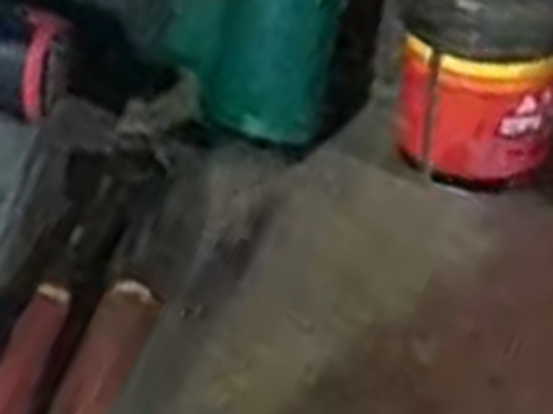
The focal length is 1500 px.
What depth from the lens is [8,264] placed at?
0.583m

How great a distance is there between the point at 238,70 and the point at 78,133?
8.7cm

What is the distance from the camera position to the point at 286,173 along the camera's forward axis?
66.7cm

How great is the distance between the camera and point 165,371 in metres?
0.556

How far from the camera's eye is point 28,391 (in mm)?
539

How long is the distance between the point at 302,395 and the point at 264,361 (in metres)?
0.021

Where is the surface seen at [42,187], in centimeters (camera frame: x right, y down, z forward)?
(-10.0, -0.8, 63.8)

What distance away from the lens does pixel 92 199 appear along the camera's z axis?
2.075 feet

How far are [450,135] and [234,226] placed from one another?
100 millimetres

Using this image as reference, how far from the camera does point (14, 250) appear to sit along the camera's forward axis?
0.590 metres

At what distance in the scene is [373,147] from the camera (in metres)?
0.690

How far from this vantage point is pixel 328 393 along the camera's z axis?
0.557 m

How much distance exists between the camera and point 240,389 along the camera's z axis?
1.818ft

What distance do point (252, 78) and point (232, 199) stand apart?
0.053m

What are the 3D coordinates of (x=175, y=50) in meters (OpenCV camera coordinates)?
(-0.046, -0.071, 0.678)

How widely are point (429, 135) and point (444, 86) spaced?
2.6cm

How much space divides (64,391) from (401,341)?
13.1 centimetres

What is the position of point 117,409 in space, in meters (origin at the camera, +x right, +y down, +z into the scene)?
(-0.057, 0.073, 0.540)
